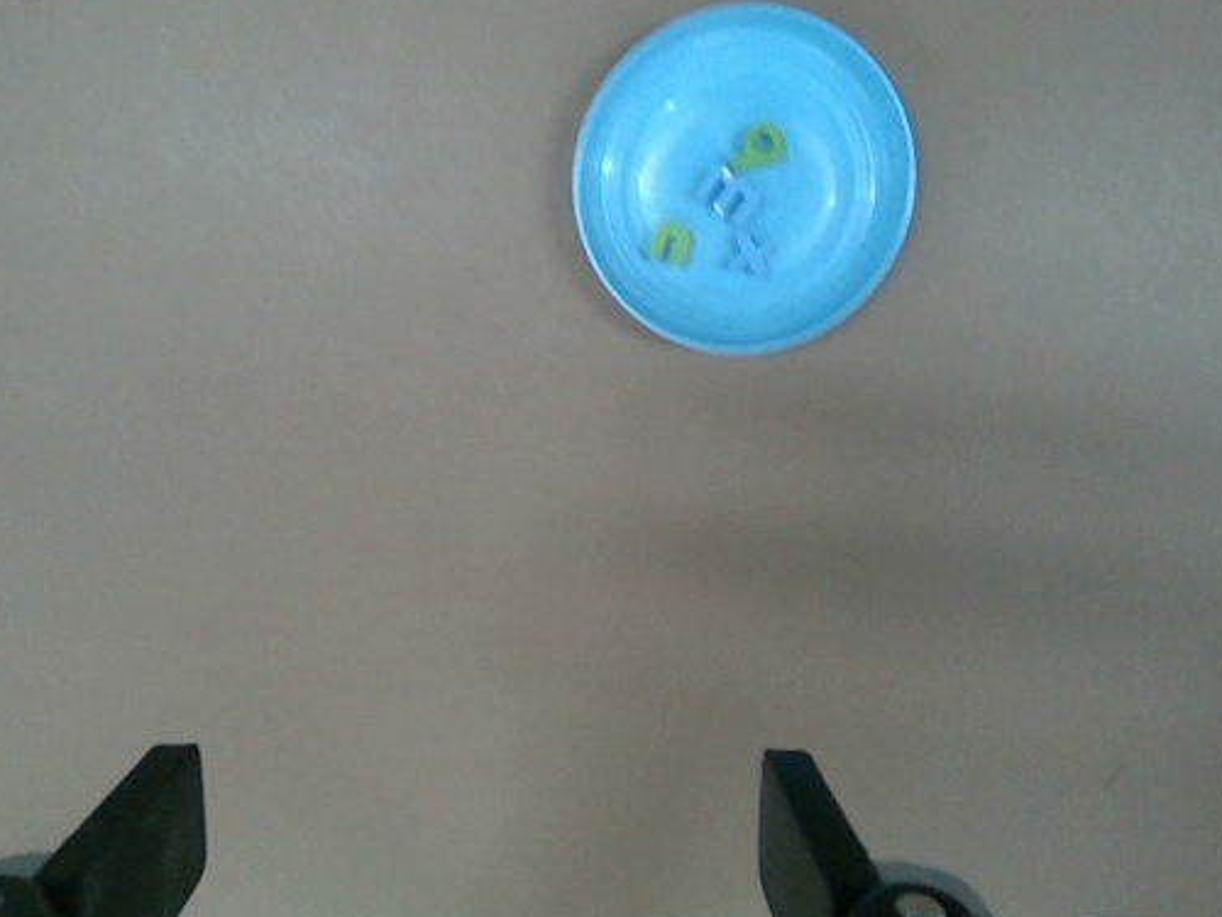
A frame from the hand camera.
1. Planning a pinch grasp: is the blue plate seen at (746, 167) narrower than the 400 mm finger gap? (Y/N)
Y
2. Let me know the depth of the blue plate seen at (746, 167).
The depth is 569 mm.
